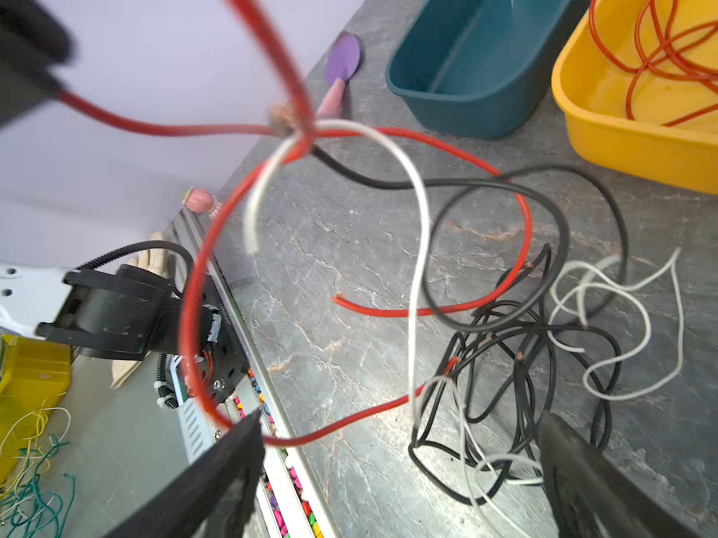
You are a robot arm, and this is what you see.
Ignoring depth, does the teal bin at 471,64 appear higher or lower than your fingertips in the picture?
higher
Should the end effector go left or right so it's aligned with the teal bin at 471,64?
right
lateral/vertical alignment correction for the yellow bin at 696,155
17.4 centimeters right, 5.9 centimeters up
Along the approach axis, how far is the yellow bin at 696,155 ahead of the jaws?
11.9 centimeters
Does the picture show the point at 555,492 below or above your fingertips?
below
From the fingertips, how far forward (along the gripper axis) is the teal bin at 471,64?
35.7 centimeters
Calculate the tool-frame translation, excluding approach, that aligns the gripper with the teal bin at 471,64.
9.0 centimeters right, 12.0 centimeters up
